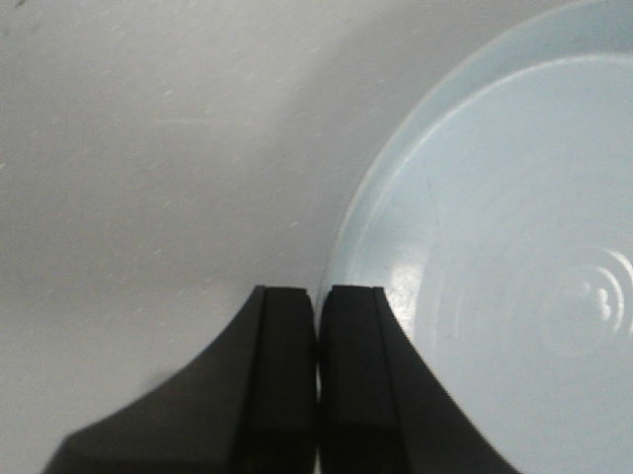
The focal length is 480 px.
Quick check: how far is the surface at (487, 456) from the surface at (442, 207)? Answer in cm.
Around 8.3 centimetres
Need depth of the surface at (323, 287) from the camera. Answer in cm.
Around 14.2 centimetres
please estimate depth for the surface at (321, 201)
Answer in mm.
Around 141 millimetres
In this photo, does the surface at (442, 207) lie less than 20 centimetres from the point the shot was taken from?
Yep
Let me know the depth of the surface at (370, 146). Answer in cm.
Around 14.2 centimetres
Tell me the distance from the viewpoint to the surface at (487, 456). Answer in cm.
Around 6.4 centimetres
